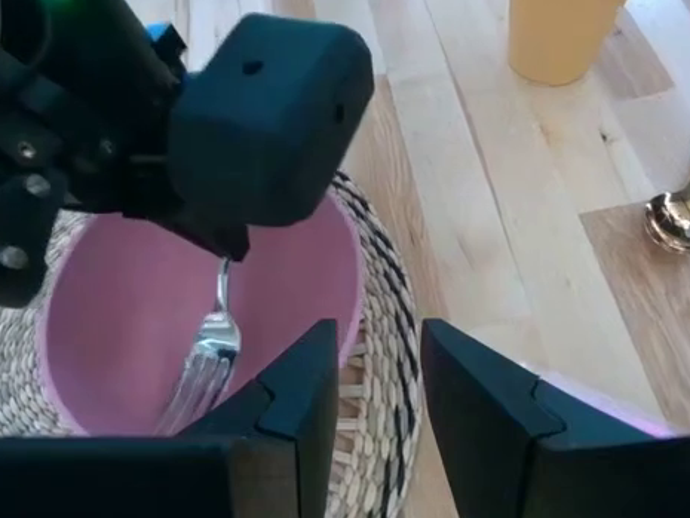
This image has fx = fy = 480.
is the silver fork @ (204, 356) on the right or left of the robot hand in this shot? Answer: left
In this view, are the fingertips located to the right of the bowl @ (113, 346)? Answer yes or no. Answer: yes
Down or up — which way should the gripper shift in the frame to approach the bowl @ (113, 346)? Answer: down
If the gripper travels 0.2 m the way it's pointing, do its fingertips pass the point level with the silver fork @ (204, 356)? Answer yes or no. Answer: yes
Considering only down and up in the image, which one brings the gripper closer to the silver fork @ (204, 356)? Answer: down
